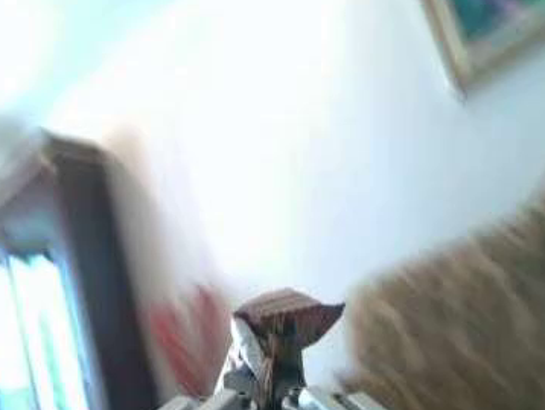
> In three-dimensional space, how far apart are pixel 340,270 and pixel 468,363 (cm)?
Roughly 66.7 centimeters.
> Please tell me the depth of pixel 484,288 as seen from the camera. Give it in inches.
Roughly 68.6 inches.
